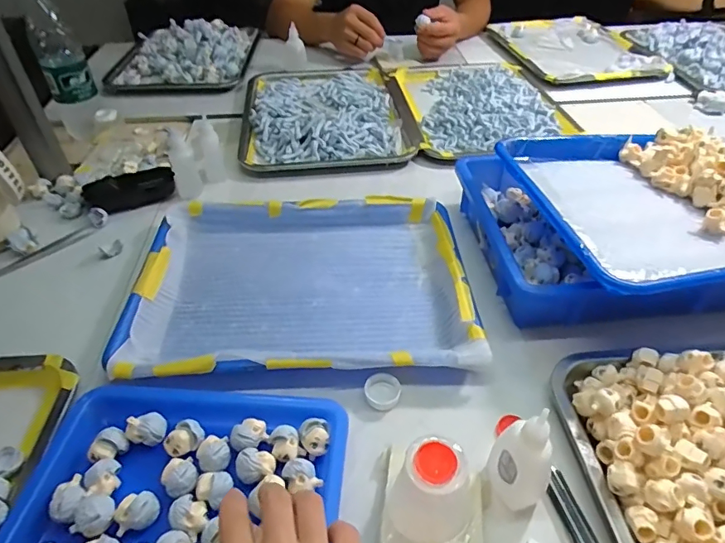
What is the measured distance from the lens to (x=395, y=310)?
48.8 centimetres

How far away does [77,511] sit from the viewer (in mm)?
321

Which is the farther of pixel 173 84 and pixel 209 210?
pixel 173 84

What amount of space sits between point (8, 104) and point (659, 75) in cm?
106.3

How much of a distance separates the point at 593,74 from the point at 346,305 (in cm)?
71.7

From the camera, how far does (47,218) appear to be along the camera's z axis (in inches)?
23.46

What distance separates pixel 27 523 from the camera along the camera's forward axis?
31.9 centimetres

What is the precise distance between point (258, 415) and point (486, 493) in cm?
18.4

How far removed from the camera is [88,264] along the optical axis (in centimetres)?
54.3

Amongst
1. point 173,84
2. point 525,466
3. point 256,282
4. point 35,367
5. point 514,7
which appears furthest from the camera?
point 514,7

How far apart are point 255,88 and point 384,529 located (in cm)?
78.9

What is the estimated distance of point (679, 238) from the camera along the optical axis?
18.14 inches

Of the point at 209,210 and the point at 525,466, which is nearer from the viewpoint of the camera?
the point at 525,466

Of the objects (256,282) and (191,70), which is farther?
(191,70)

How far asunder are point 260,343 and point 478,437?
21.2 cm

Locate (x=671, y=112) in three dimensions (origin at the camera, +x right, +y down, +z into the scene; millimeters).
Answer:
(539, -277, 837)

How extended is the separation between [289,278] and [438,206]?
0.201m

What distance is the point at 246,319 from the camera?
0.476m

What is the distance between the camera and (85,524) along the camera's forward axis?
313 mm

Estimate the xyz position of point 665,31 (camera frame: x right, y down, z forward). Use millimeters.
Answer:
(629, -498, 997)

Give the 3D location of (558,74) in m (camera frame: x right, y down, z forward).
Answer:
(0.369, -0.370, 0.902)

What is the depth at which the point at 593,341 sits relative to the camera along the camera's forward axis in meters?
0.465

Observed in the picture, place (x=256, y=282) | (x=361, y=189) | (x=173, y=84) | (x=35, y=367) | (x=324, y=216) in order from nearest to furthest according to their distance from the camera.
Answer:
(x=35, y=367) < (x=256, y=282) < (x=324, y=216) < (x=361, y=189) < (x=173, y=84)
